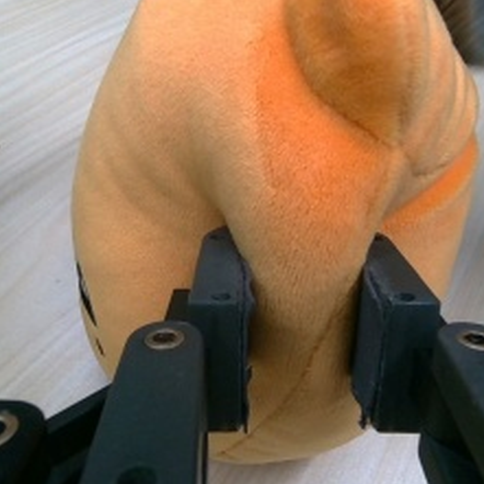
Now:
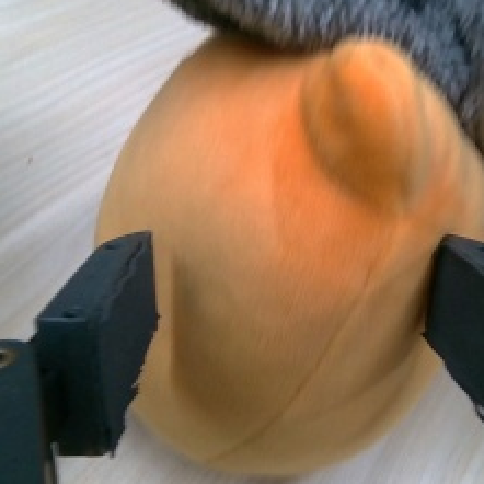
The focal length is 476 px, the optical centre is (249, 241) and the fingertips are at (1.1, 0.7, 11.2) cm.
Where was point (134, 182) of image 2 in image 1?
[109, 136]
